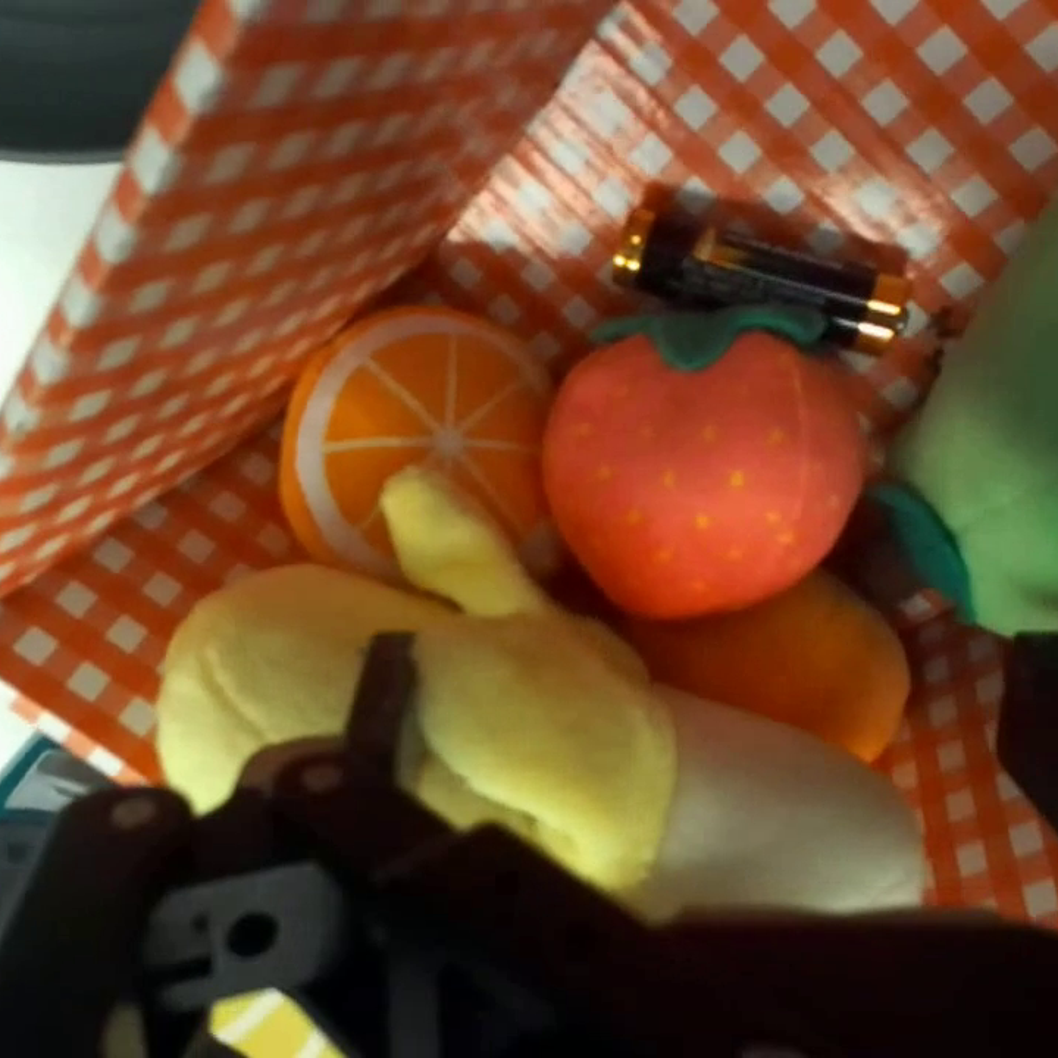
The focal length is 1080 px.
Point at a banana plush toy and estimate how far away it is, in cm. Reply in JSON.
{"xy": [688, 803], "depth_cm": 15.5}
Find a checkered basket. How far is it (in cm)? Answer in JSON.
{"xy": [400, 152], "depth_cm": 15.0}
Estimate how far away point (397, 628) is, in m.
0.16
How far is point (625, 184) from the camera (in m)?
0.19
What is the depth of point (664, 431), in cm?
16.5
